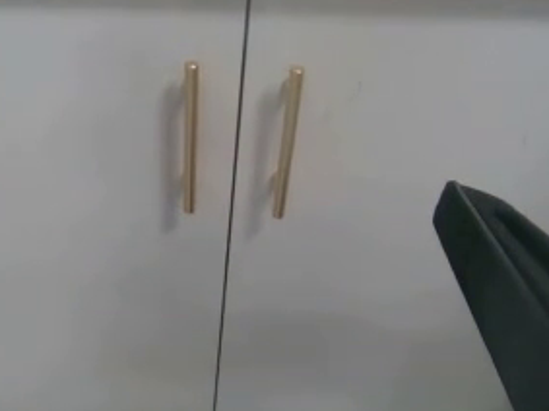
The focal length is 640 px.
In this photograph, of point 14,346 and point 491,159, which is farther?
point 14,346

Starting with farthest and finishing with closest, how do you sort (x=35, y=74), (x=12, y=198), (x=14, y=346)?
(x=14, y=346) → (x=12, y=198) → (x=35, y=74)

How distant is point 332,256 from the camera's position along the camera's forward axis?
0.620 m

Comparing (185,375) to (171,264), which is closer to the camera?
(171,264)

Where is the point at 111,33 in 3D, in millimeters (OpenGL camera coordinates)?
(-123, 129, -462)

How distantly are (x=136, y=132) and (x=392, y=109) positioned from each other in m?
0.206

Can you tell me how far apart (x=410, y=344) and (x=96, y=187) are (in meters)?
0.383

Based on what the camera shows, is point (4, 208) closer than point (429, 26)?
No

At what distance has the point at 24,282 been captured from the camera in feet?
2.027

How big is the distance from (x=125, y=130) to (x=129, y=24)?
0.305 ft

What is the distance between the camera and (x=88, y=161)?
0.531 metres

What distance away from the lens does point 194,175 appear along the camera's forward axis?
1.703 ft

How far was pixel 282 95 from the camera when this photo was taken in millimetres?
507

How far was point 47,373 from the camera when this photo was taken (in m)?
0.716

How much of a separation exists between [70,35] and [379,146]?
263 mm

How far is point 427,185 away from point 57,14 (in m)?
0.337

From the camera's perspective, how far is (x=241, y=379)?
2.429ft

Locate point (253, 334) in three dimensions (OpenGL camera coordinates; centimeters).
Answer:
(-2.6, -14.2, -68.9)

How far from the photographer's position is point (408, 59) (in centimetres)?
49.5

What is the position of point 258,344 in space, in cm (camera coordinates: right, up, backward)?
(-2.0, -15.5, -69.9)

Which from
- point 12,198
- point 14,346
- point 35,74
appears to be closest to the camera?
point 35,74

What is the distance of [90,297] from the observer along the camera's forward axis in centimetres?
63.8

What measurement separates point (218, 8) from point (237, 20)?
0.017 meters
